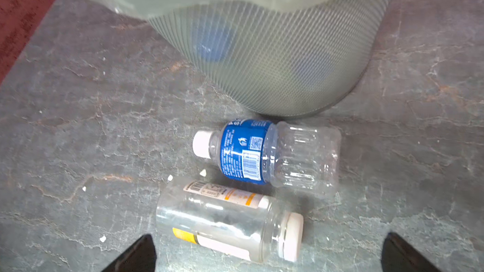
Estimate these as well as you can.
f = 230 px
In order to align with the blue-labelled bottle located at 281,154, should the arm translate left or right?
right

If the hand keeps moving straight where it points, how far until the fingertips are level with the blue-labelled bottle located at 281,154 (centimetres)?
12.5 cm

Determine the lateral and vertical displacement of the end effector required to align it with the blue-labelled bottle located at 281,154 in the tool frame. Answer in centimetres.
right: 1.8 cm and down: 4.6 cm

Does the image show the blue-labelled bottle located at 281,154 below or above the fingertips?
above

